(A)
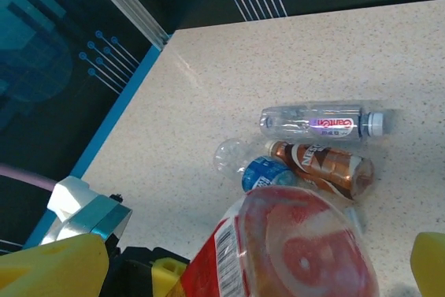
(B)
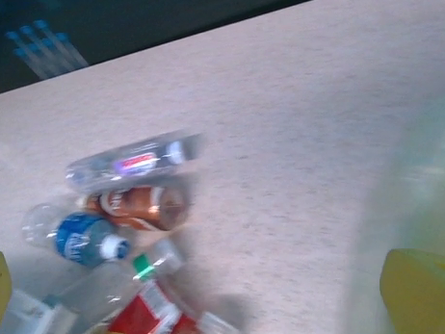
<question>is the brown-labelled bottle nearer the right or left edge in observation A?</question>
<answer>right</answer>
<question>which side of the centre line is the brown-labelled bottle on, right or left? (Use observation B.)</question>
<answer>left</answer>
